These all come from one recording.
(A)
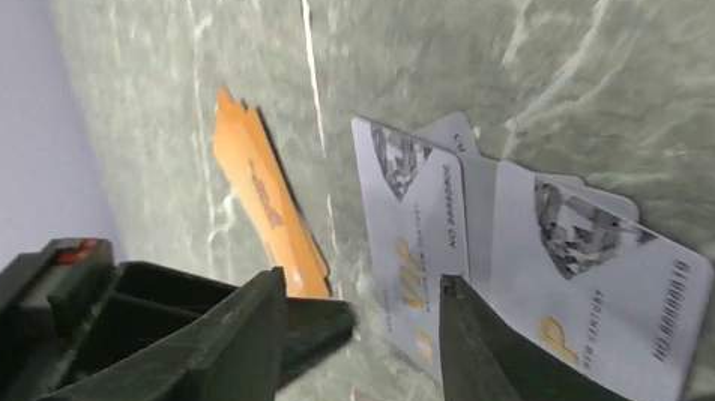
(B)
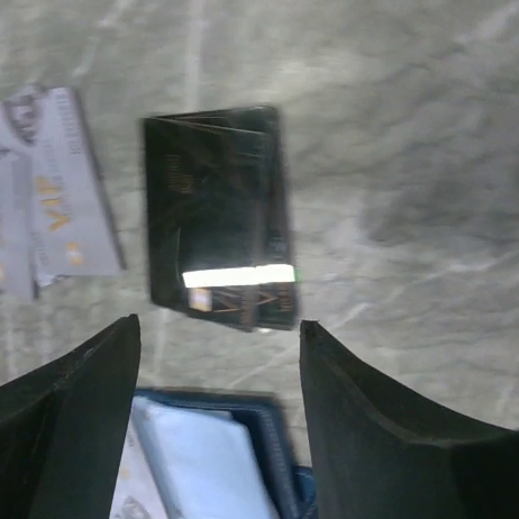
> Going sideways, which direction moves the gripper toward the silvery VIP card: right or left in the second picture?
left
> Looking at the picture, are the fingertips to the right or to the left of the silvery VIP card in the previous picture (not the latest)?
left
